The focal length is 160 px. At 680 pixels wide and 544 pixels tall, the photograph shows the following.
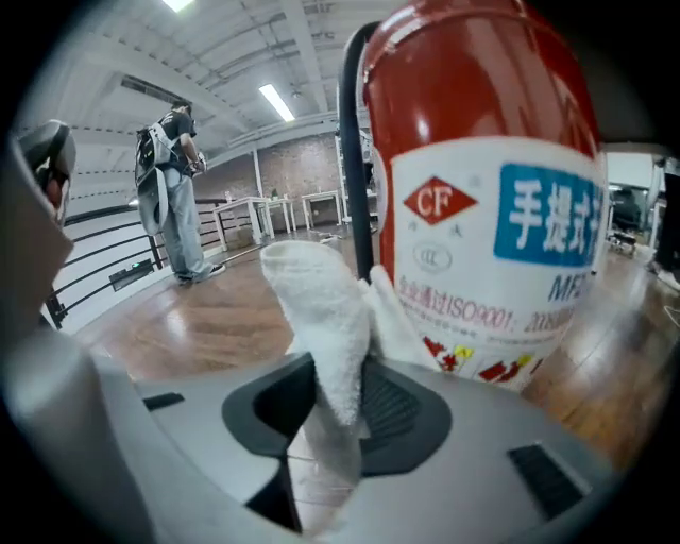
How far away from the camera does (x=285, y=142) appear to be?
3.428 metres

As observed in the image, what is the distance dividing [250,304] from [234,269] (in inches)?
31.50

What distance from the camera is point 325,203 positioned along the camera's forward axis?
3.925 metres

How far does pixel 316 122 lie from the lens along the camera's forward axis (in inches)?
121.16

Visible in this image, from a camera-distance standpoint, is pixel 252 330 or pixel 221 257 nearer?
pixel 252 330

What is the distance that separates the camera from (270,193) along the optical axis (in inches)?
154.35

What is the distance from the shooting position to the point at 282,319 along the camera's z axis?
50.5cm

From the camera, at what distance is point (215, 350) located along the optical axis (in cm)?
37.6

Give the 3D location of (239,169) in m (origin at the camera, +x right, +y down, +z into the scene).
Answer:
(-2.835, -2.855, 3.669)

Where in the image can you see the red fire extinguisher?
(478, 160)

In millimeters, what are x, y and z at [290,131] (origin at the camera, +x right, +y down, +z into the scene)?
(-1260, -3577, 3264)

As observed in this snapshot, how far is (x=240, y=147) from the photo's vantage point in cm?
338.7

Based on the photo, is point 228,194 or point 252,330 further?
point 228,194

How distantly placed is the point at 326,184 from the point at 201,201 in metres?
2.821

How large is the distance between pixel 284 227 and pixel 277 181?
128.5cm

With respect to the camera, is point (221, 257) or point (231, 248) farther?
point (231, 248)

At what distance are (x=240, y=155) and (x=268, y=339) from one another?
17.202 feet

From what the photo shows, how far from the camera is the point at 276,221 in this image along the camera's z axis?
411.8 centimetres
